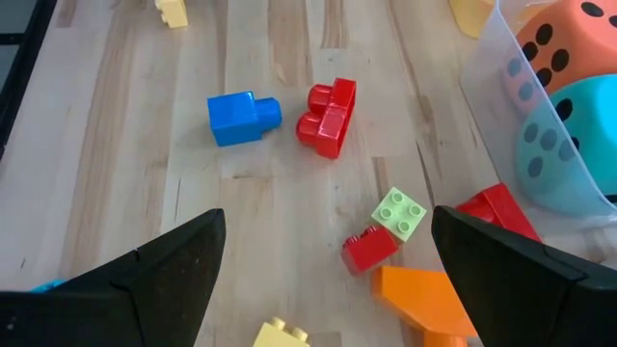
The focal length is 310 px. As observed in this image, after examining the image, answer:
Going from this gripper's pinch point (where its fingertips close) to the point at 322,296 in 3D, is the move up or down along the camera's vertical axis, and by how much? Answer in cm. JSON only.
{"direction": "down", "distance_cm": 7.3}

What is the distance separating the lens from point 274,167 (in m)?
0.271

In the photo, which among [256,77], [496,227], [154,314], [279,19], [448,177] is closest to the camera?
[154,314]

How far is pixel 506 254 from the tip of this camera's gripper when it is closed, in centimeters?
5.1

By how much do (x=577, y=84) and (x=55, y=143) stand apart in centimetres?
42.1

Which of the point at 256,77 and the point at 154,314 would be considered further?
the point at 256,77

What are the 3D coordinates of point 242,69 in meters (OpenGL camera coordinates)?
(-0.065, 0.101, -0.313)

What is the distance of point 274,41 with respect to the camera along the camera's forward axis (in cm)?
32.9

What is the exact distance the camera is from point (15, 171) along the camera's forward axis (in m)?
0.261

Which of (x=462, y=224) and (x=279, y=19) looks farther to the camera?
(x=279, y=19)

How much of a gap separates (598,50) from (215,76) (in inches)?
12.31

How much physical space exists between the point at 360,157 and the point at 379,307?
0.123m

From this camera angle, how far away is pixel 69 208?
0.250m

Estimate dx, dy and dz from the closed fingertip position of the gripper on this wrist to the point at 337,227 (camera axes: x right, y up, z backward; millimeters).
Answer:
(14, -27, -142)

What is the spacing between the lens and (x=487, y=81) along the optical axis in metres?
0.270

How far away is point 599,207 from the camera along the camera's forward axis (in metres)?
0.190

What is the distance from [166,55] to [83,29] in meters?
0.099

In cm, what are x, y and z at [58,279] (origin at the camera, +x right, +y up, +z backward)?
(-18.3, -7.9, -22.8)

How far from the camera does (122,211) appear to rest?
250 mm

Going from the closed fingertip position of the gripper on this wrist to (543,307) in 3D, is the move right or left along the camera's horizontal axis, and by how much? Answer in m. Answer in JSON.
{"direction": "right", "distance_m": 0.038}

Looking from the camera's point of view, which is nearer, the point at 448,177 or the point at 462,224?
the point at 462,224

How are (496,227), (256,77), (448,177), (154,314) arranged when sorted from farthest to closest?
(256,77) > (448,177) > (496,227) > (154,314)

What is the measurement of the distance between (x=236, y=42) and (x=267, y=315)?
26.3 centimetres

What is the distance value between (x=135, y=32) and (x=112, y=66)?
0.160 ft

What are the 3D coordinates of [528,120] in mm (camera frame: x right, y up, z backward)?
(164, 37, -231)

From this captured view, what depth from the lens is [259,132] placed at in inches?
10.64

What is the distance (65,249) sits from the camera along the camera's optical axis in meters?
0.237
